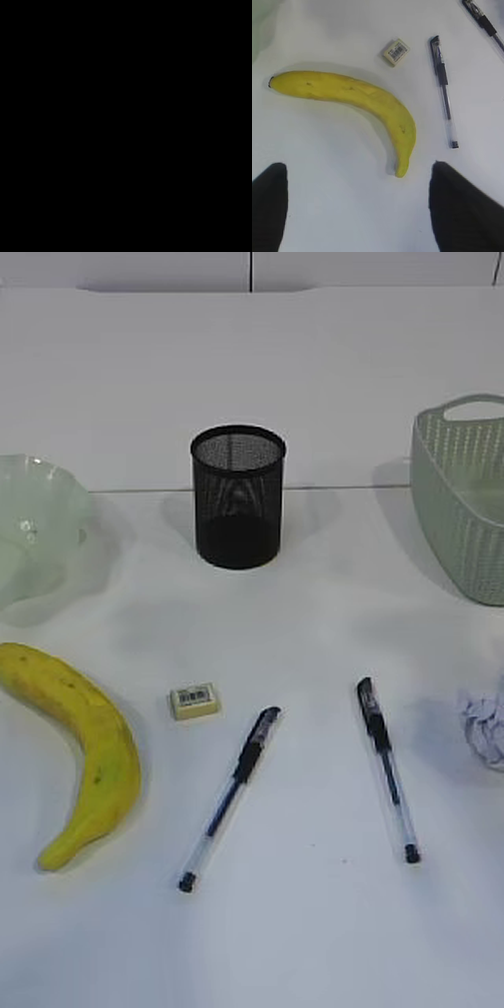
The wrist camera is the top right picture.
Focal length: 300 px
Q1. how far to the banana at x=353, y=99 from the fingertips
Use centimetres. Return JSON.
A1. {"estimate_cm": 23.1}

